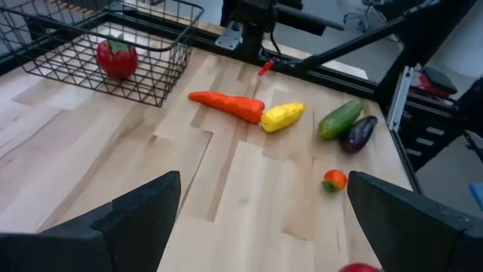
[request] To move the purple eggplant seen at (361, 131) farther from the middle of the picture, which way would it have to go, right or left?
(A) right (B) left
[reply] (A) right
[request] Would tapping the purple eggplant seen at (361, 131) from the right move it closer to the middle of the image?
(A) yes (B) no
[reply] (A) yes
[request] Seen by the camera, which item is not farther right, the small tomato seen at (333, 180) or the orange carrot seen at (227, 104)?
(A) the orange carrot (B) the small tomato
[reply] (A) the orange carrot
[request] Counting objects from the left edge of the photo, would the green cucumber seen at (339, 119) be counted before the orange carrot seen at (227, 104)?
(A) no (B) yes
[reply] (A) no
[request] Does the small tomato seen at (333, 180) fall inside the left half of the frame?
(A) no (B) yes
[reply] (A) no
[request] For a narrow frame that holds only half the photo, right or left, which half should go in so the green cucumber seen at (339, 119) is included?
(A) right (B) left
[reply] (A) right
